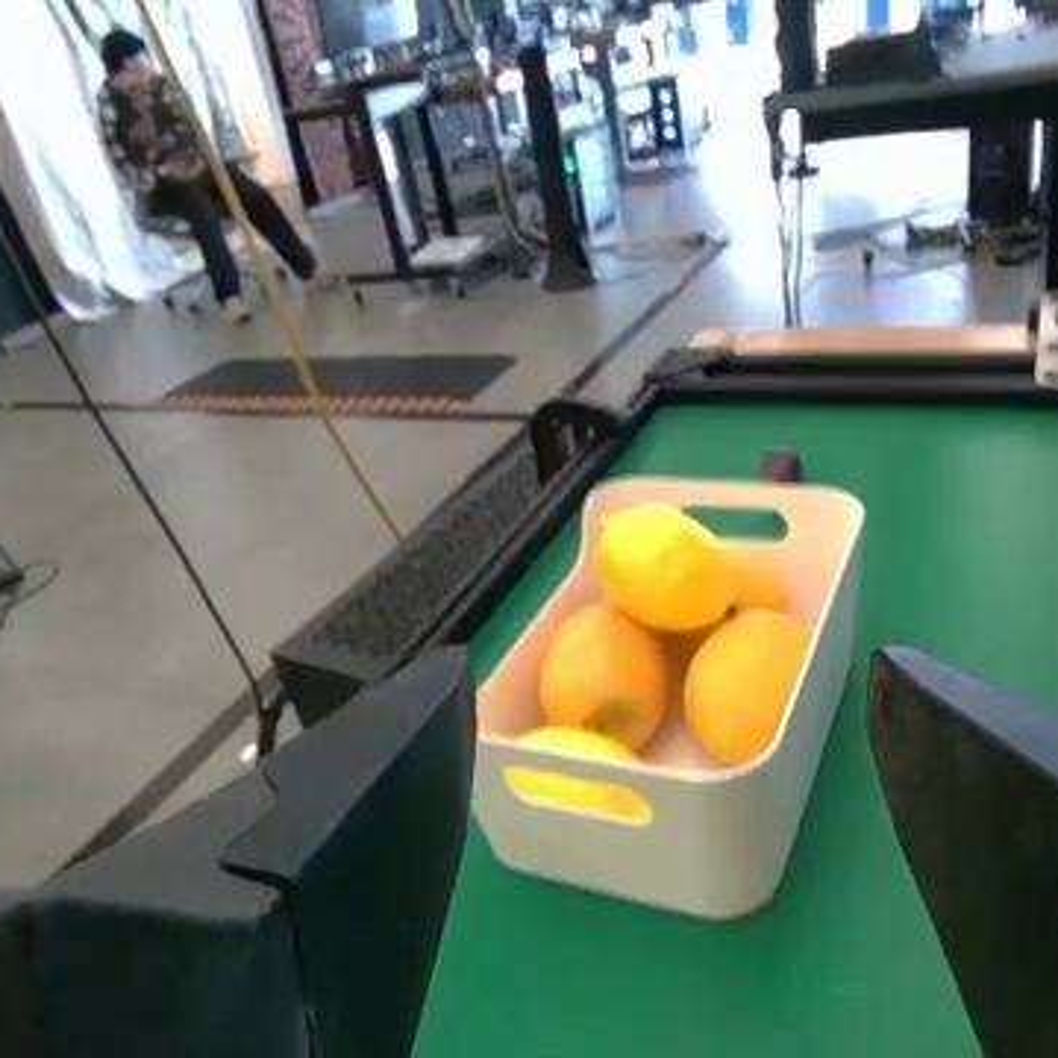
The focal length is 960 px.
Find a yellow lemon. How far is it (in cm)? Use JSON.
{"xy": [665, 571], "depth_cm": 40.6}
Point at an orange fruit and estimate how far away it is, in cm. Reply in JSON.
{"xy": [606, 662], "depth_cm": 40.8}
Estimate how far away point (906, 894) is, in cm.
34.9
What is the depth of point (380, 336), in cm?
383.6
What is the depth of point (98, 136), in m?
4.695
